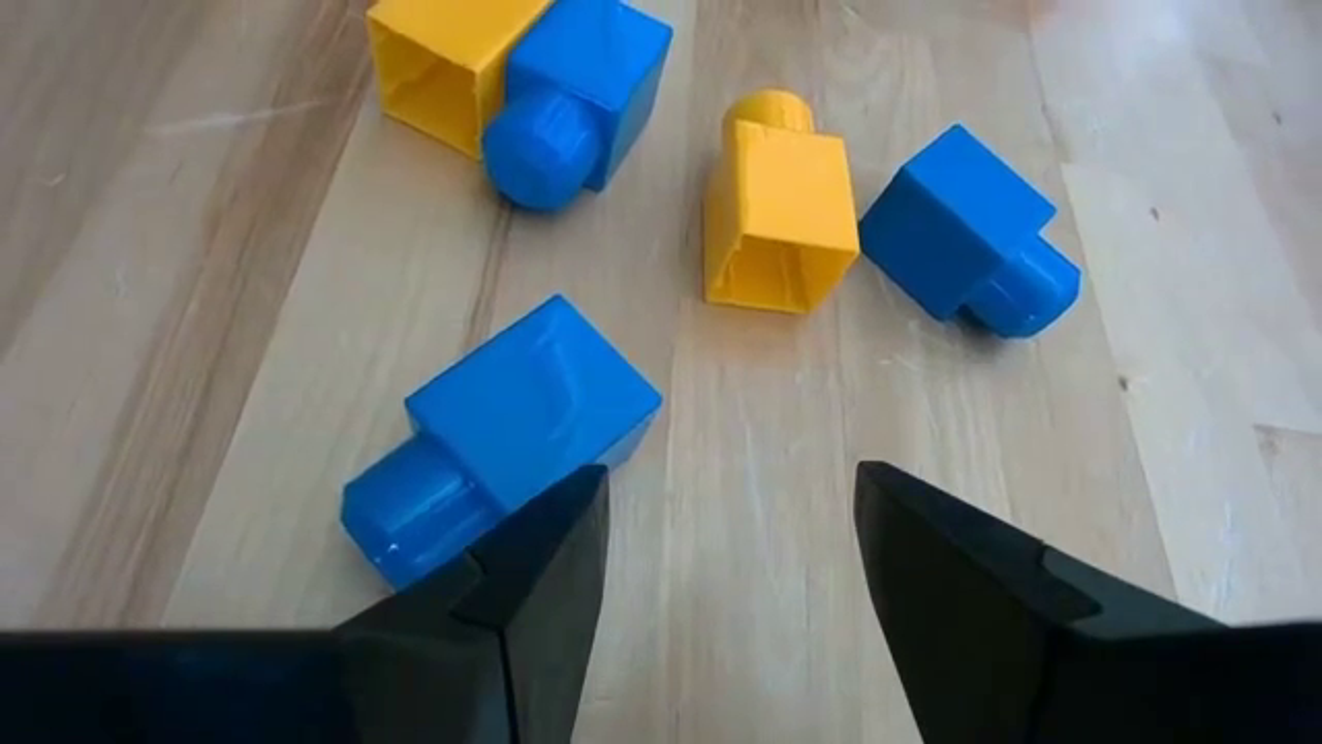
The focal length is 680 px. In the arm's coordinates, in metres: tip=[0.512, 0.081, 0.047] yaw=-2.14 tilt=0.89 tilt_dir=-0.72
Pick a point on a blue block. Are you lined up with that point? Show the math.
Blue block: pixel (507, 447)
Spot straight below the gripper: (675, 562)
Error right in the image ≈ -0.037 m
Error up in the image ≈ 0.011 m
Image right, in the arm's axes = (cos(yaw), sin(yaw)) = (cos(-2.14), sin(-2.14)) = (-0.539, -0.842)
Image up, in the arm's axes = (-sin(yaw), cos(yaw)) = (0.842, -0.539)
Move = error right * image right + error up * image up = -0.037 * (-0.539, -0.842) + 0.011 * (0.842, -0.539) = (0.029, 0.025) m
Target = tip + move = (0.512, 0.081) + (0.029, 0.025) = (0.541, 0.106) m
Distance to move = sqrt(0.029^2 + 0.025^2) = 0.038 m
Lined up (within 0.02 m)? 0.038 >= 0.02, so no
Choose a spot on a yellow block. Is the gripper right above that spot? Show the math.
Yellow block: pixel (781, 197)
Spot straight below the gripper: (675, 562)
Error right in the image ≈ 0.020 m
Error up in the image ≈ 0.080 m
Image right, in the arm's axes = (cos(yaw), sin(yaw)) = (cos(-2.14), sin(-2.14)) = (-0.539, -0.842)
Image up, in the arm's axes = (-sin(yaw), cos(yaw)) = (0.842, -0.539)
Move = error right * image right + error up * image up = 0.020 * (-0.539, -0.842) + 0.080 * (0.842, -0.539) = (0.057, -0.060) m
Target = tip + move = (0.512, 0.081) + (0.057, -0.060) = (0.569, 0.021) m
Distance to move = sqrt(0.057^2 + (-0.060)^2) = 0.083 m
Lined up (within 0.02 m)? 0.083 >= 0.02, so no
